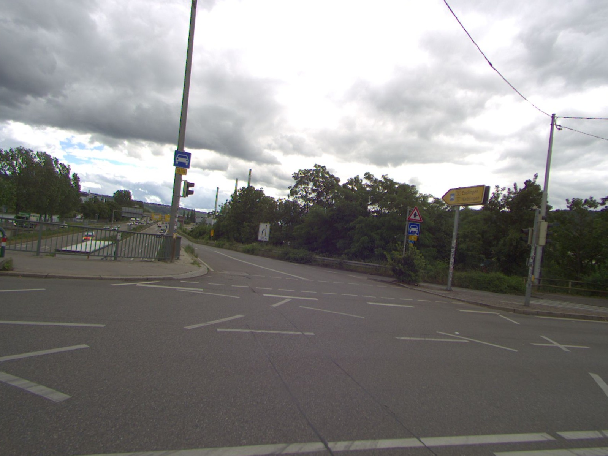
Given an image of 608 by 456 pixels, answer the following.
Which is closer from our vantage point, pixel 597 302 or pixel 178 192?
pixel 178 192

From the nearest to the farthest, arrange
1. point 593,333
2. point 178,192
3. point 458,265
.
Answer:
point 593,333 < point 178,192 < point 458,265

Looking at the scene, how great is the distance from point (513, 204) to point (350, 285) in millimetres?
18365

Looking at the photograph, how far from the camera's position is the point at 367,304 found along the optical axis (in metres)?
10.0

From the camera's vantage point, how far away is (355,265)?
2859cm

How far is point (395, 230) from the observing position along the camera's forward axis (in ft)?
97.5

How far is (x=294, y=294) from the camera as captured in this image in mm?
10517

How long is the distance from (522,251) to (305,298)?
23.4 m

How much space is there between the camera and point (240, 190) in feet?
232

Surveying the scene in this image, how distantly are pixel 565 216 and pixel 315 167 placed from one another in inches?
1121

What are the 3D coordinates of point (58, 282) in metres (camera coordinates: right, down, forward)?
(-5.33, 1.14, 8.35)

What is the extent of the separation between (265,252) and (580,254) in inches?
1091

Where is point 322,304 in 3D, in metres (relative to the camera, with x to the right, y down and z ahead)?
(0.48, 1.83, 9.32)

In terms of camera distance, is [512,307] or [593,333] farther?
[512,307]

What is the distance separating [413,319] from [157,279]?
671 cm

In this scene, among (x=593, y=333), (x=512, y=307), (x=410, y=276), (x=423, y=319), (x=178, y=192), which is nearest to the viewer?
(x=423, y=319)

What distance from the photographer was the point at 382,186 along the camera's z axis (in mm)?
33525

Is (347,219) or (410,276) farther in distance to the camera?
(347,219)

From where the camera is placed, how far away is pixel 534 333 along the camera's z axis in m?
8.39

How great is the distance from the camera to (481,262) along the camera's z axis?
2956 centimetres

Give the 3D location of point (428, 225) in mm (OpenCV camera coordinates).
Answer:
(10413, -161, 30991)

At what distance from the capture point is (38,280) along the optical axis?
8.32 meters

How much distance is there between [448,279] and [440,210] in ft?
36.3
